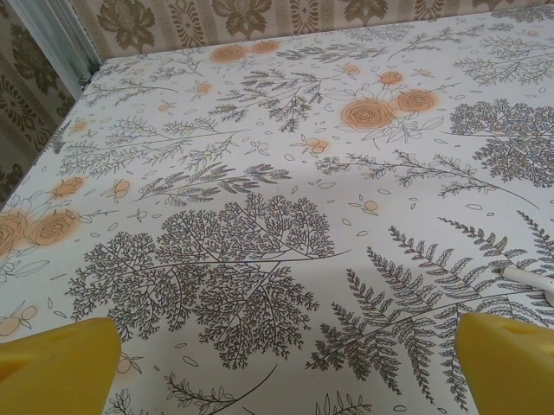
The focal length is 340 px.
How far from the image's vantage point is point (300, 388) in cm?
14.7

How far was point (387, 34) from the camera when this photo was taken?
345 mm

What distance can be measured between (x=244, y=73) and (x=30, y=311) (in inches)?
10.29

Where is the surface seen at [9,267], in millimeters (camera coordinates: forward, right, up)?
(212, -172, -38)

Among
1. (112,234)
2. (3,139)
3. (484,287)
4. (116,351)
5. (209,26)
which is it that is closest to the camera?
(116,351)

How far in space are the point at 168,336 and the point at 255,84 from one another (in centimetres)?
23.4

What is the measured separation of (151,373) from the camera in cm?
16.0

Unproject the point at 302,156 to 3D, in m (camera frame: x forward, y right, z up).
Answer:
(0.243, 0.016, 0.037)

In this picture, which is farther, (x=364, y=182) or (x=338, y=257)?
(x=364, y=182)

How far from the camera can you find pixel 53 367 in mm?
67

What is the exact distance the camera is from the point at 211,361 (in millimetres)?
160

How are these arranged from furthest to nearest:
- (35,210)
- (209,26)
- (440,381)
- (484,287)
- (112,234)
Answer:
(209,26) > (35,210) > (112,234) > (484,287) > (440,381)

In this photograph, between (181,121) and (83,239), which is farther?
(181,121)

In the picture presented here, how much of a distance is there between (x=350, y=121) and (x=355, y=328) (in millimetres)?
161

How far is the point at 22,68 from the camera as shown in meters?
0.362

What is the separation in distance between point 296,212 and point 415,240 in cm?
7.1

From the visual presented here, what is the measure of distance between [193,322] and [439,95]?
247mm

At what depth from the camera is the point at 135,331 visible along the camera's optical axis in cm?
17.4

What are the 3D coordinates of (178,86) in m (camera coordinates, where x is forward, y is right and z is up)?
(0.331, -0.100, 0.120)

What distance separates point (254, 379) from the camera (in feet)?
0.500

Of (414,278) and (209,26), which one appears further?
(209,26)

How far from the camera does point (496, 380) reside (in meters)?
0.076

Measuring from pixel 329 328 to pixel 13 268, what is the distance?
200mm
